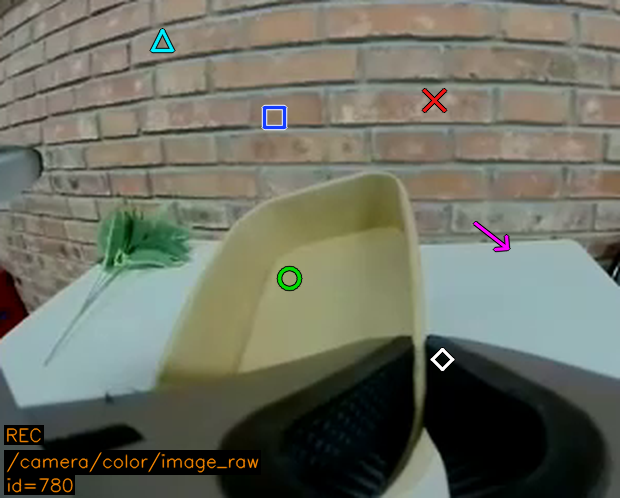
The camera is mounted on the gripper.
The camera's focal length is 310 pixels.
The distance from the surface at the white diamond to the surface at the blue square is 17.2 inches.
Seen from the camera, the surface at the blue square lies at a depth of 17.8 inches.
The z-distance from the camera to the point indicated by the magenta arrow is 16.1 inches.
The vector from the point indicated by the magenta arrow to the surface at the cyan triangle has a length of 25.5 inches.
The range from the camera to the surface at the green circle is 7.8 inches.
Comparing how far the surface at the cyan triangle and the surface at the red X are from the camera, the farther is the surface at the cyan triangle.
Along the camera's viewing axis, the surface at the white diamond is 3.7 inches out.
